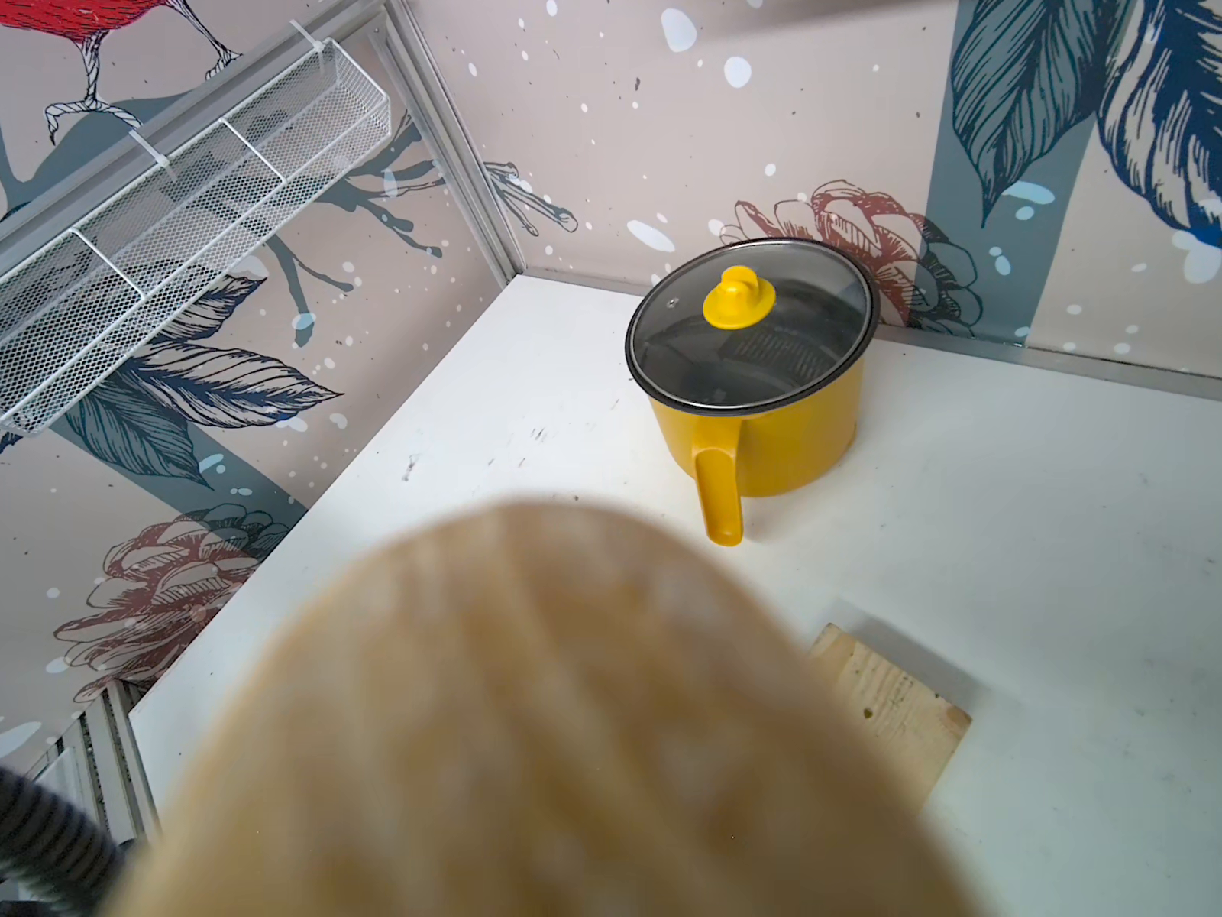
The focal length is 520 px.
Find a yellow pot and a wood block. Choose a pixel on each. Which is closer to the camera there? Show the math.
Yellow pot: at (751, 332), depth ≈ 35.9 cm
Wood block: at (915, 727), depth ≈ 27.9 cm
Comparison: 27.9 < 35.9
Answer: wood block
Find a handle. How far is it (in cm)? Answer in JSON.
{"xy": [716, 431], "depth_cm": 33.9}
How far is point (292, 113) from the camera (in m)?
0.549
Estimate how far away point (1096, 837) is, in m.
0.259
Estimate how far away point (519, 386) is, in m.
0.633
